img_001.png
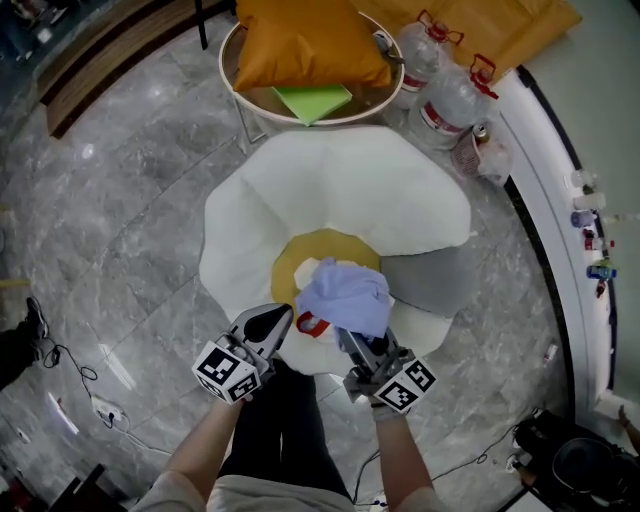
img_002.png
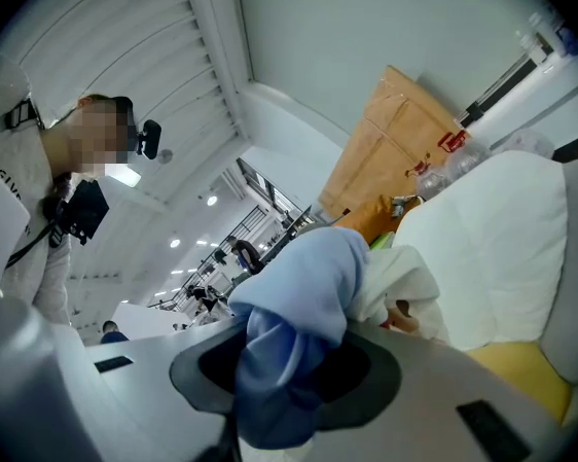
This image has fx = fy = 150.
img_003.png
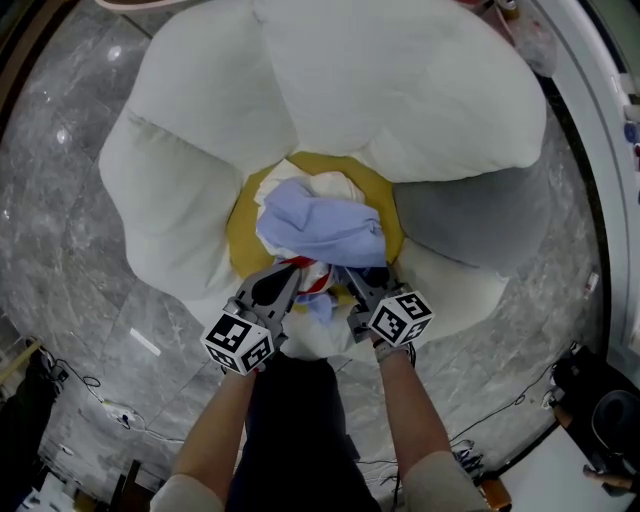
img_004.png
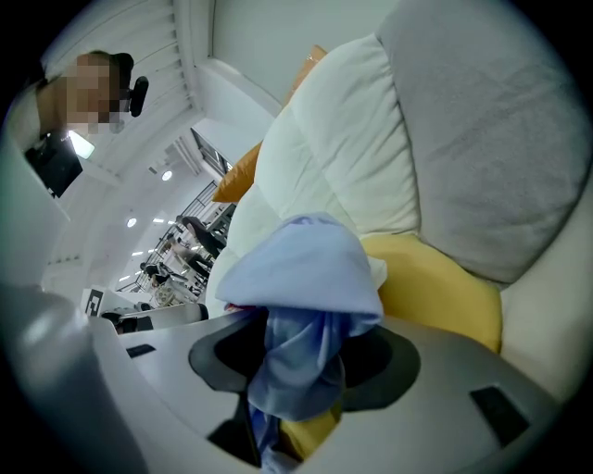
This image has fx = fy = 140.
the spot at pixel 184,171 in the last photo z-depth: 13.8 ft
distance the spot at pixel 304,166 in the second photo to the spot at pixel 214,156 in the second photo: 5.7 ft
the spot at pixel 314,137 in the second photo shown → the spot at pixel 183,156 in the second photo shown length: 6.8 ft
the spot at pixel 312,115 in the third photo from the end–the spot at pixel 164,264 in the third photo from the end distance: 17.9 ft
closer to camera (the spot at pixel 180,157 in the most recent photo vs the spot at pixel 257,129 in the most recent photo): the spot at pixel 257,129 in the most recent photo
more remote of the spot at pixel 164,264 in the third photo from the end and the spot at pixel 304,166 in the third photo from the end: the spot at pixel 164,264 in the third photo from the end
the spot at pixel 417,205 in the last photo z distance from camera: 0.5 ft
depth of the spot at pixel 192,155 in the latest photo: 13.5 ft
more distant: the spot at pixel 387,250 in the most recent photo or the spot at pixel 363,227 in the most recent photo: the spot at pixel 363,227 in the most recent photo
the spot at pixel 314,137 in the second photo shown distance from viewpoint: 5.3 ft
